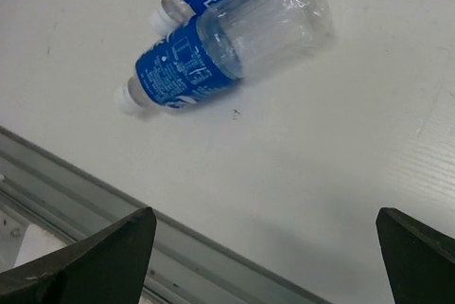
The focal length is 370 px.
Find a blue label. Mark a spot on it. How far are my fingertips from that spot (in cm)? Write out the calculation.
Where the fingertips would meet: pixel (264, 216), depth ≈ 14.9 cm
Blue label: pixel (177, 74), depth ≈ 30.1 cm
Ahead = object depth - fingertip depth = 30.1 - 14.9 = 15.2 cm
Right of the fingertips ≈ -7.3 cm
Down from the fingertips ≈ -9.1 cm
Straight-line distance = sqrt(ahead^2 + right^2 + down^2) = sqrt(15.2^2 + (-7.3)^2 + (-9.1)^2) = 19.2 cm
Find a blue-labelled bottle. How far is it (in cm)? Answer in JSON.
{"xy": [249, 36], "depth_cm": 34.4}
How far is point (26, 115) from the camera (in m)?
0.474
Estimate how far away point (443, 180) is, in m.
0.262
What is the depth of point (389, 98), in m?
0.284
